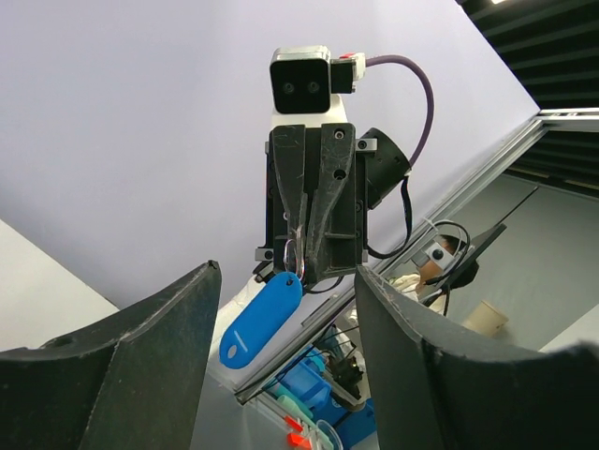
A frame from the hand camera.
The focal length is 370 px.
Query: You're trying to reach the blue tag at (246, 337). Move left or right?
Result: The answer is left.
